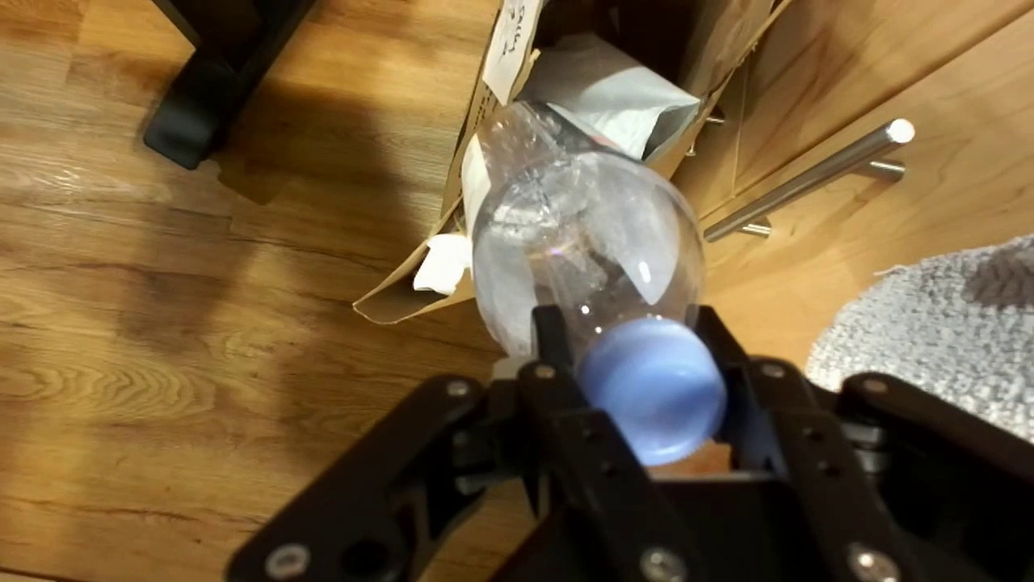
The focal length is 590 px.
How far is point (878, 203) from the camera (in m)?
0.294
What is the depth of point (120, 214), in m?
0.838
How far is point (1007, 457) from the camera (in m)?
0.098
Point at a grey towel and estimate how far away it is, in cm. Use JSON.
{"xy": [937, 339], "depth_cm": 16.4}
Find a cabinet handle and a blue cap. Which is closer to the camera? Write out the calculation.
Cabinet handle: pixel (816, 178), depth ~ 29.8 cm
Blue cap: pixel (654, 388), depth ~ 13.4 cm
Comparison: 13.4 < 29.8
Closer to the camera: blue cap
